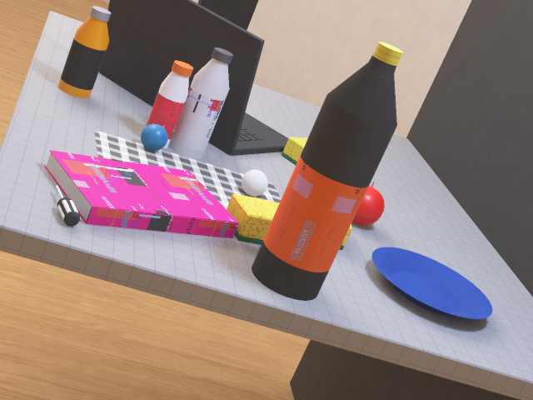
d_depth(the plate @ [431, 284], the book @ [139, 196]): 0.2 m
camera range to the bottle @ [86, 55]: 1.5 m
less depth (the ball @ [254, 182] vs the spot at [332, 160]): The spot at [332, 160]
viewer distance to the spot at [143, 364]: 2.2 m
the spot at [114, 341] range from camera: 2.2 m
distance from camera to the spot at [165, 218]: 1.1 m
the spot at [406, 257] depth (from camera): 1.4 m
